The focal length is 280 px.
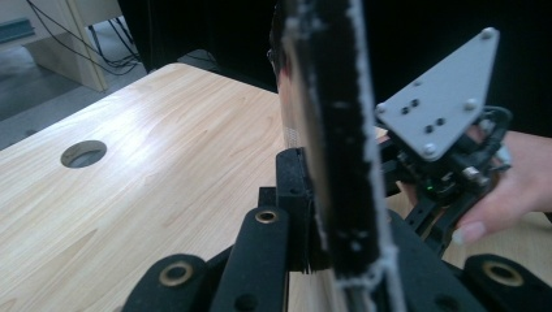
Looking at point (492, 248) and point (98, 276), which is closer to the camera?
point (98, 276)

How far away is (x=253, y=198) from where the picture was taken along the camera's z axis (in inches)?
12.28

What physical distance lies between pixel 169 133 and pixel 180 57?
4.766ft

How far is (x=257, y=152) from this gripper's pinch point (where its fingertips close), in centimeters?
25.4

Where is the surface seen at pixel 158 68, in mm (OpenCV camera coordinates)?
(-607, -452, 1443)

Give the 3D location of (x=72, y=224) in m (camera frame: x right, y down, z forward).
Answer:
(-0.200, 0.067, 0.274)

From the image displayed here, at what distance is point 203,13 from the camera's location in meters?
1.44

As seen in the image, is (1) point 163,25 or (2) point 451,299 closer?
(2) point 451,299

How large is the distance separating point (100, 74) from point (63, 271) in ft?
5.18

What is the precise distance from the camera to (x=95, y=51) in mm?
1456

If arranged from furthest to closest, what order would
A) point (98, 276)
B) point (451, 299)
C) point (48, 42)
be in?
point (48, 42) → point (98, 276) → point (451, 299)

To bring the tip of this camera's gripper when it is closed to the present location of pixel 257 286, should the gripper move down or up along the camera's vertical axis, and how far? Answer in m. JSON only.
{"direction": "down", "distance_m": 0.017}

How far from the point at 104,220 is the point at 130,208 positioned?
25 mm

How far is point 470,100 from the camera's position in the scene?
0.529 feet

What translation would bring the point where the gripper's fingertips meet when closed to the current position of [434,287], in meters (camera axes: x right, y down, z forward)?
(0.020, 0.017, -0.061)

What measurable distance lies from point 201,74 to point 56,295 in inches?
14.93

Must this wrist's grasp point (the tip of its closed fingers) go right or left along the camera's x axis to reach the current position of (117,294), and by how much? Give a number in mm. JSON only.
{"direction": "left", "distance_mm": 140}

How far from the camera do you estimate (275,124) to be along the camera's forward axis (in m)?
0.41

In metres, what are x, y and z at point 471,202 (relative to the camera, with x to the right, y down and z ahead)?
(0.128, 0.030, 0.184)

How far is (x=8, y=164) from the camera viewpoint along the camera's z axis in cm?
32.4

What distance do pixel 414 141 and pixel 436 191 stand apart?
4.4 cm

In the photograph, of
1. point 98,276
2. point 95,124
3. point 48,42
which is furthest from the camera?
point 48,42

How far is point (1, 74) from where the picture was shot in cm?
161.1

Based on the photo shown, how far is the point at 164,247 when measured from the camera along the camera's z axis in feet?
0.86

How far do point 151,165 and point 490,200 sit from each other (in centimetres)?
32.7

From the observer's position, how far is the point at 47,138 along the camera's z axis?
0.36 metres
